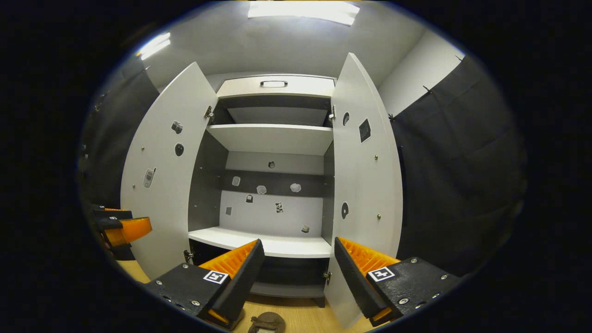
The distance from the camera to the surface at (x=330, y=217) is 51 cm.
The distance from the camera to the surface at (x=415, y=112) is 76 cm.
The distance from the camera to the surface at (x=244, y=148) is 70 cm.
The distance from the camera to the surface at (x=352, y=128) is 30 cm.
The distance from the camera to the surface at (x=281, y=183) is 72 cm.
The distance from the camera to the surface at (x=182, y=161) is 35 cm.
